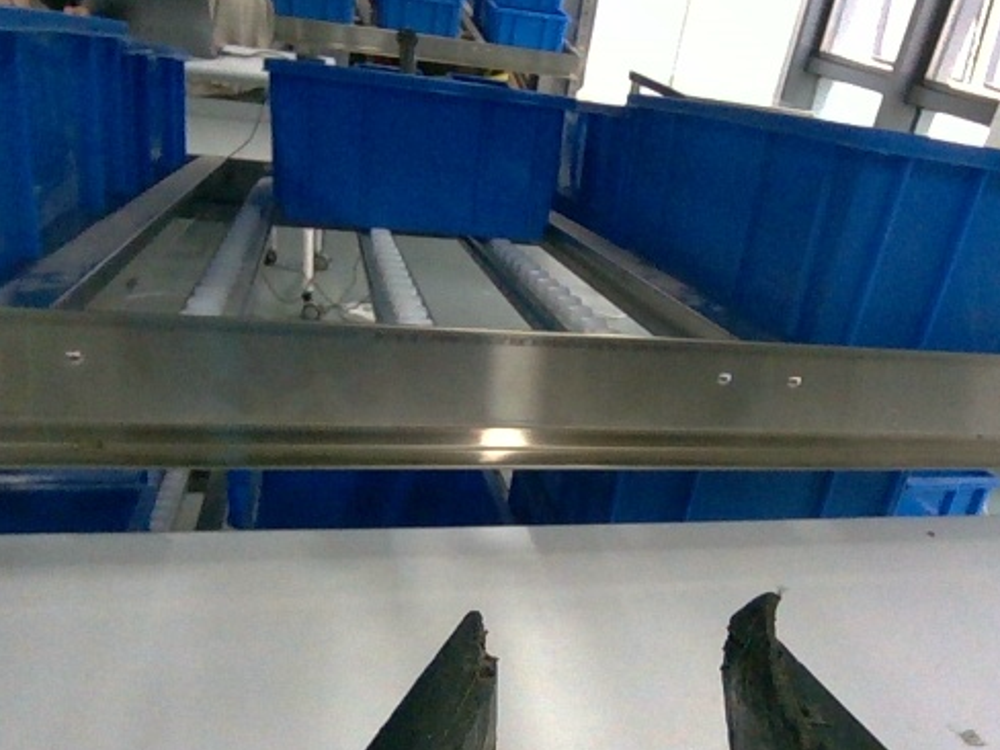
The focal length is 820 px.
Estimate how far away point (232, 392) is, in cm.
48.9
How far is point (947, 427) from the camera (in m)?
0.64
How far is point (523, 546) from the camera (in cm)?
62.1
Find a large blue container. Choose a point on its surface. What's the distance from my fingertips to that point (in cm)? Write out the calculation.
Where the fingertips would meet: pixel (606, 628), depth ≈ 10.1 cm
Large blue container: pixel (373, 148), depth ≈ 92.9 cm
Ahead = object depth - fingertip depth = 92.9 - 10.1 = 82.8 cm
Right of the fingertips ≈ -19.1 cm
Down from the fingertips ≈ -35.8 cm
Straight-line distance = √(ahead² + right² + down²) = √(82.8² + (-19.1)² + (-35.8)²) = 92.2 cm
